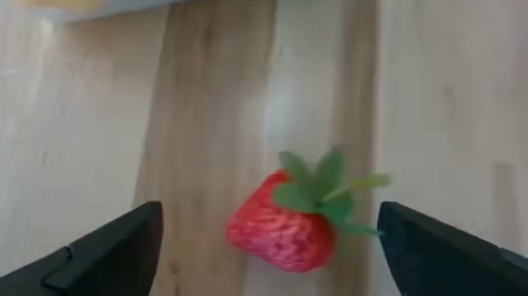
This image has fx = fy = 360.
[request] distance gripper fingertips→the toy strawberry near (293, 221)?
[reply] 4 millimeters
